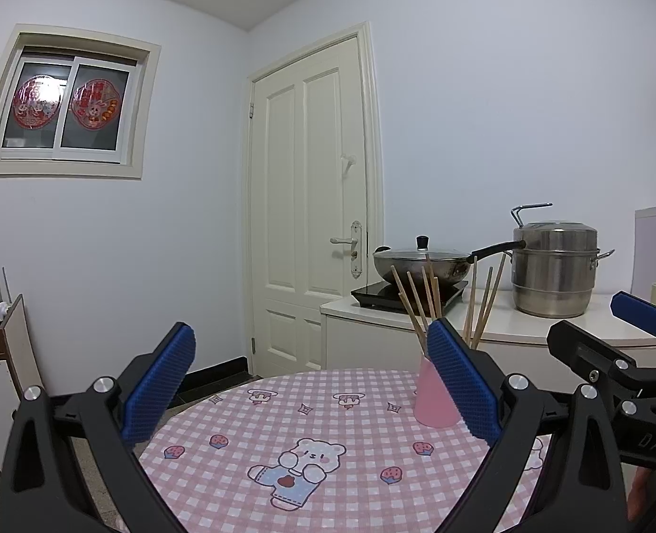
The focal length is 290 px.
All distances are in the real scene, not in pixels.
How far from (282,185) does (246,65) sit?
40.89 inches

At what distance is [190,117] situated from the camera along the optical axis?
1442mm

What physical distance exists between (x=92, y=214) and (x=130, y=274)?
0.377 meters

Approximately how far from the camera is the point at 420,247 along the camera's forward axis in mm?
893

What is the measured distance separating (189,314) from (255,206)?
2.505 feet

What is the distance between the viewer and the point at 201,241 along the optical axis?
1603 mm

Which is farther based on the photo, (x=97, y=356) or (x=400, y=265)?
(x=97, y=356)

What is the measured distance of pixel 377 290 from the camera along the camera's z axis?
2.779ft

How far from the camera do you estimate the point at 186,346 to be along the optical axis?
0.104 m

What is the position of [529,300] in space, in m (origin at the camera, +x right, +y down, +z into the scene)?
(0.528, 0.101, 0.635)

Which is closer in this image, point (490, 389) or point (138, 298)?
point (490, 389)

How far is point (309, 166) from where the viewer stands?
143.5 cm

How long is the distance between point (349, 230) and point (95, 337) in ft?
4.612

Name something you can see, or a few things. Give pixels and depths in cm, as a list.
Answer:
- white door (314,212): 144.5 cm

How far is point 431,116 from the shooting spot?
103.2 cm

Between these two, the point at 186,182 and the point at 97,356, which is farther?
the point at 186,182

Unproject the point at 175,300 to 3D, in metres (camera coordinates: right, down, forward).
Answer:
(-0.860, 0.209, 1.499)

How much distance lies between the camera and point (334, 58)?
1.262 meters
